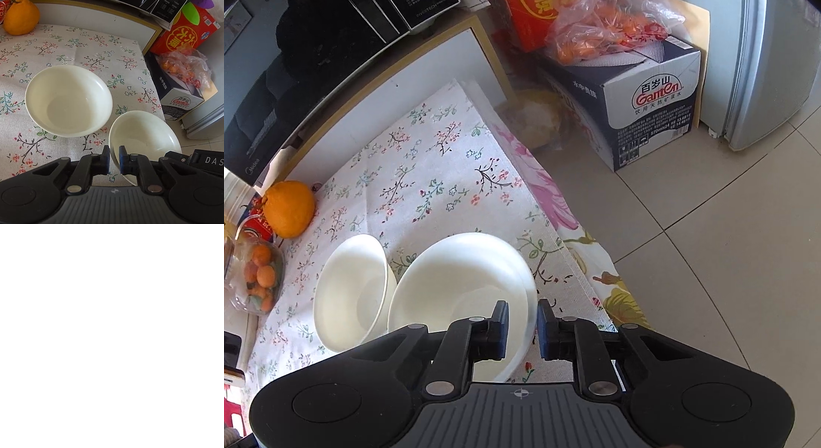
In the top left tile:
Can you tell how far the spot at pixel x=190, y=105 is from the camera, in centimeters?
The camera is 62.6 cm from the spot at pixel x=190, y=105.
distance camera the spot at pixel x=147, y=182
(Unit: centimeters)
Depth: 6.3 cm.
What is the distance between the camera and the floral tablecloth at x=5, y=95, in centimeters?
That's 17.1 cm.
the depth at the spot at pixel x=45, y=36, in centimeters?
The camera is 27.7 cm from the spot at pixel x=45, y=36.
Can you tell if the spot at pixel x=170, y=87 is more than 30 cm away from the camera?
Yep
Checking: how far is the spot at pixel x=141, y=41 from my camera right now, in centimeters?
Close to 43.9 cm.
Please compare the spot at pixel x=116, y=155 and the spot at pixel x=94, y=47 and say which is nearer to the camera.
The spot at pixel x=116, y=155 is nearer the lens.
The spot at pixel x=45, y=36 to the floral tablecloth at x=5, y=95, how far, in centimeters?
19.3 cm
